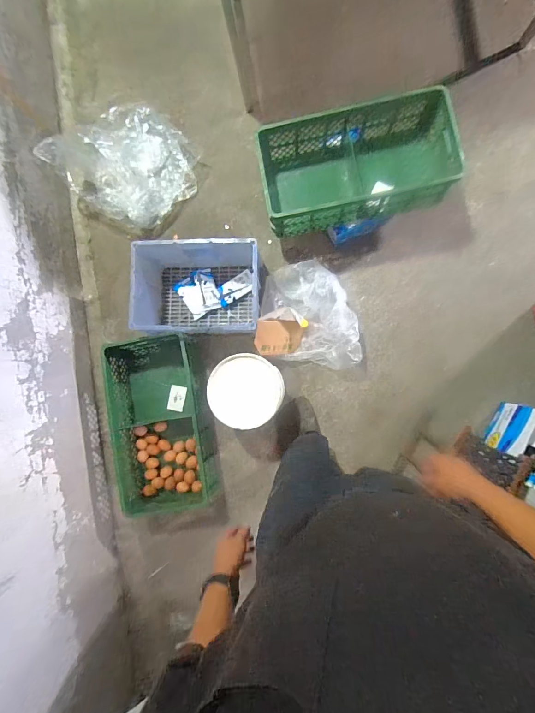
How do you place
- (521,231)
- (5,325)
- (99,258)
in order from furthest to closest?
(99,258)
(521,231)
(5,325)

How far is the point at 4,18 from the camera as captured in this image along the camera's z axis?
128.3 cm

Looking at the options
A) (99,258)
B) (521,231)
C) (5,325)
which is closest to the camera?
(5,325)

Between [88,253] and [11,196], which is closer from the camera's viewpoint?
[11,196]

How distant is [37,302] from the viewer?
1.178 m

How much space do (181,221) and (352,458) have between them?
3.832ft

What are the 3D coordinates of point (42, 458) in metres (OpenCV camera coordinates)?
(-0.686, 0.311, 1.046)

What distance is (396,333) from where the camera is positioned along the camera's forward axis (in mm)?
1324

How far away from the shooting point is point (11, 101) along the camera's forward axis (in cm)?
123.1

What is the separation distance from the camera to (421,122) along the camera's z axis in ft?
3.702

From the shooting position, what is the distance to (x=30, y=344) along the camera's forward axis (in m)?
1.130

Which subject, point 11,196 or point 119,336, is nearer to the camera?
point 11,196

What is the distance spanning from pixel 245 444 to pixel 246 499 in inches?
7.96

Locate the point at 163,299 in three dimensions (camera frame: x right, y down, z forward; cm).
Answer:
(-40.1, -22.1, 132.5)

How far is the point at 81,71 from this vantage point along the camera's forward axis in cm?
148.8

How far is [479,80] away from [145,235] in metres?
1.369

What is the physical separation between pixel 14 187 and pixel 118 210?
32.7cm

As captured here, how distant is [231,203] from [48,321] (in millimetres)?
852

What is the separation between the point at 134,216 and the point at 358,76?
3.994 feet

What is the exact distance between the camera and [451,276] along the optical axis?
4.313ft

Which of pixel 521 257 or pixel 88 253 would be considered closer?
pixel 521 257

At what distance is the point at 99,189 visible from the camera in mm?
1350

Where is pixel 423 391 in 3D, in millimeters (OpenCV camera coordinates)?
(598, 134, 1321)
